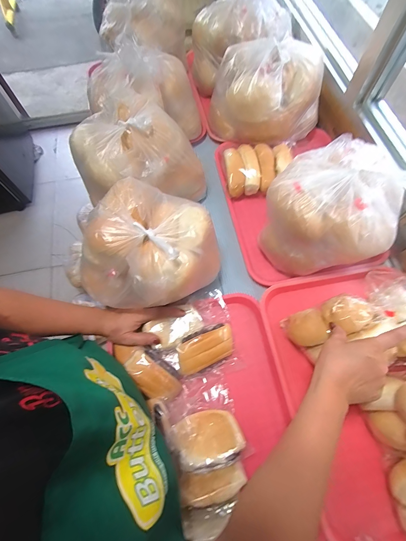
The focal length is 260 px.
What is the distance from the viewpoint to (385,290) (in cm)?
39.0

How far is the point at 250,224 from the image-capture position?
24.58 inches

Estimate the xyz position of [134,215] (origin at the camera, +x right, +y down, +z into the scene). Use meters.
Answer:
(-0.109, -0.087, 0.419)

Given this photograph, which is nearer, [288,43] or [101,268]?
[101,268]

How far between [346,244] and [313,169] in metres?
0.139

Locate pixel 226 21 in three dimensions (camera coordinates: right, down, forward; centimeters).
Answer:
(5.9, -61.9, 65.5)

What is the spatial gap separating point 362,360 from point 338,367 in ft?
0.097

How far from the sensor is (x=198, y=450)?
402 millimetres

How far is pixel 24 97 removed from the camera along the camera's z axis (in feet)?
6.701

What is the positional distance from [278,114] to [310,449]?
2.080 ft

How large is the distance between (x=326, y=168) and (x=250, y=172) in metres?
0.189

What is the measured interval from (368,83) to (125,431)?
0.769m

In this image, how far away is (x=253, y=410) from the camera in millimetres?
452

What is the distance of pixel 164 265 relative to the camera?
0.403 m

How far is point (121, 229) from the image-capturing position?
403 millimetres

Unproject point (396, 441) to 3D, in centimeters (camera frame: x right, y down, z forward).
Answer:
(28.6, 25.3, 38.9)

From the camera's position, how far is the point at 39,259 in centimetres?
142.7

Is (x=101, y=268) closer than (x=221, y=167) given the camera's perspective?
Yes

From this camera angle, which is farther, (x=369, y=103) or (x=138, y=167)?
(x=369, y=103)

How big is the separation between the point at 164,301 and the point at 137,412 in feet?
0.649

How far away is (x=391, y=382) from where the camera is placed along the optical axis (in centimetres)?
40.5
